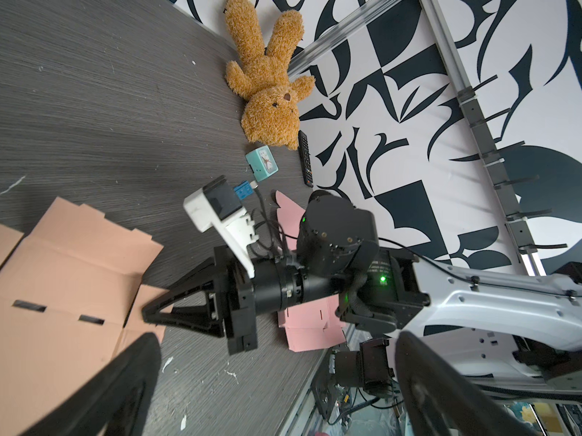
Counting only the direction the gripper points, the teal cube clock @ 262,161 is ahead of the jaw tips by 43.7 centimetres.
From the hand's current position, the box @ 29,309 is to the left.
The box @ 29,309 lies ahead of the gripper tips, along the gripper axis, by 8.0 centimetres.
The side-to-side move that centers the gripper on the teal cube clock @ 262,161 is 2.0 centimetres to the left.
